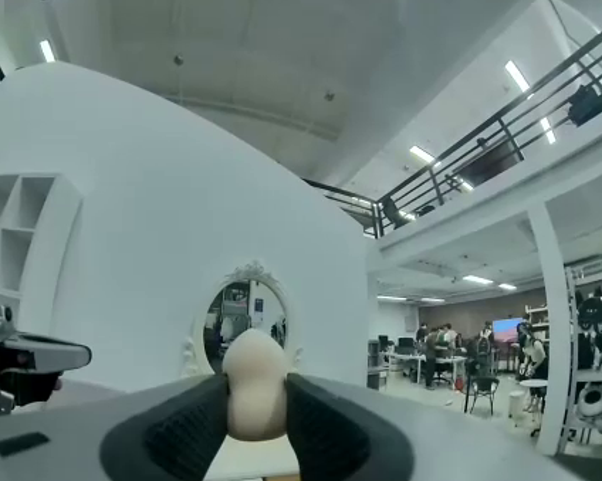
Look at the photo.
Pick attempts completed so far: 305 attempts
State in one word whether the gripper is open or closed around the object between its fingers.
Closed
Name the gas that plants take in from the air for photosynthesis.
Plants take in carbon dioxide for photosynthesis.
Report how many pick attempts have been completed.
305 pick attempts have been completed.
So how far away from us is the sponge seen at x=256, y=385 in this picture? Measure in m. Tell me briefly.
Roughly 0.09 meters from the viewpoint.
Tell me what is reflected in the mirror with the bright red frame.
The mirror's frame is white, not red.
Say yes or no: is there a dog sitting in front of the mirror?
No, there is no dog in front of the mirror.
